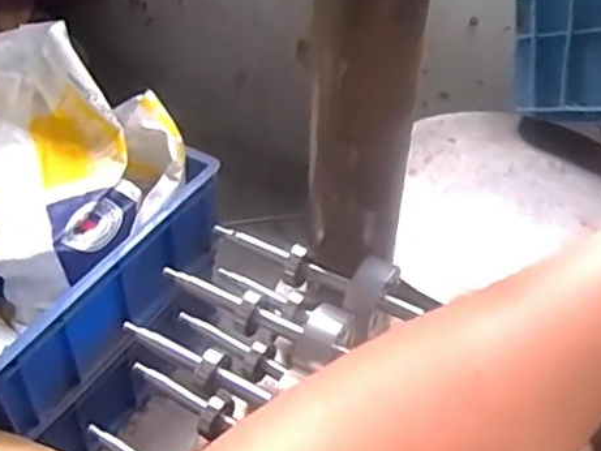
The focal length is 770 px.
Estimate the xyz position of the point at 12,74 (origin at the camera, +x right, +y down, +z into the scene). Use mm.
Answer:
(-376, -196, 967)

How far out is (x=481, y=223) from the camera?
0.678m

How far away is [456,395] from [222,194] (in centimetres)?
130.6

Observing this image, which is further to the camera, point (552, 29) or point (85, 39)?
point (85, 39)

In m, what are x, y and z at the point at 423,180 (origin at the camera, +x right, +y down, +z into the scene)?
(0.109, -0.041, 0.698)

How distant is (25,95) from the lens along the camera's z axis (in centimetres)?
99.9

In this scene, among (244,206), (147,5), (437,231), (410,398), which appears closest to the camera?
(410,398)

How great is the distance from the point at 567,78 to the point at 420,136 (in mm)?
140

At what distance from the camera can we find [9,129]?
1.007m

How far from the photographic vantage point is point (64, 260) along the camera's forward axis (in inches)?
35.30

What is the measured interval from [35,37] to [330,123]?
630 millimetres

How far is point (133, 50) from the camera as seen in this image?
1.410 meters

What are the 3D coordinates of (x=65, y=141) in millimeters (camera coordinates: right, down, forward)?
(-317, -114, 1011)

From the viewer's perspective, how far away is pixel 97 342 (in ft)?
2.954

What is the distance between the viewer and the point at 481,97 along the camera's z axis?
1.111m

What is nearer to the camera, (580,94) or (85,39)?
(580,94)

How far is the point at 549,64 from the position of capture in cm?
71.7

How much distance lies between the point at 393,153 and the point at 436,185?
0.692 feet

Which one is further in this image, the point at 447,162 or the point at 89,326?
the point at 89,326

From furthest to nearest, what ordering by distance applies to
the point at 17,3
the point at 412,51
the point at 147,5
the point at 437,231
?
the point at 147,5
the point at 17,3
the point at 437,231
the point at 412,51

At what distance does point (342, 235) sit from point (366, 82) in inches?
4.96

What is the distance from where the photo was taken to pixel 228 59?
1.360 meters

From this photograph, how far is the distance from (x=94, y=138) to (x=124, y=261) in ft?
0.655
